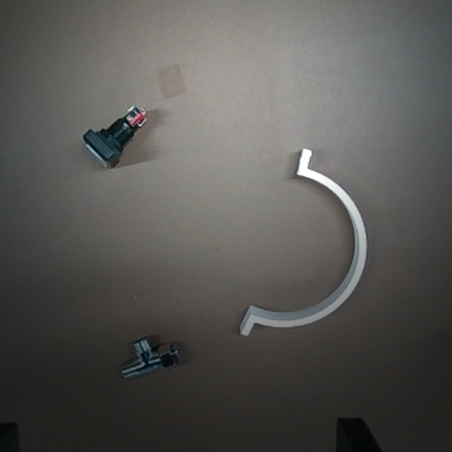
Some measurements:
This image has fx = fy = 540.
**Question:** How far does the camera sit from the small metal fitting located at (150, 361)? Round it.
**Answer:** 0.55 m

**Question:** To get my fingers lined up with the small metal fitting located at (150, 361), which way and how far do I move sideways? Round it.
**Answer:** Left by 0.06 m

